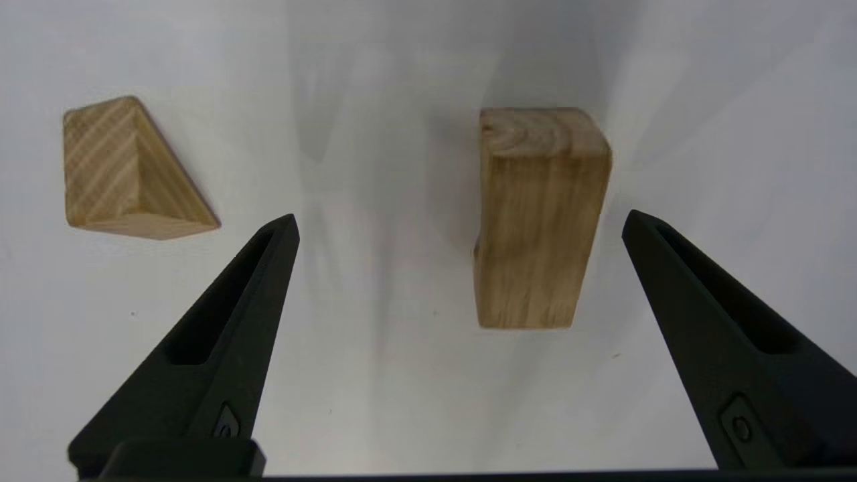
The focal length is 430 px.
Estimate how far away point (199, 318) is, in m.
0.085
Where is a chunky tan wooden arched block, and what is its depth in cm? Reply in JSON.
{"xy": [539, 213], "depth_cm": 10.8}
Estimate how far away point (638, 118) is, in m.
0.125
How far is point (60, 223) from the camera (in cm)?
15.5
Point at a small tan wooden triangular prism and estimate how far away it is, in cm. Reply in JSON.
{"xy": [130, 171], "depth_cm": 12.1}
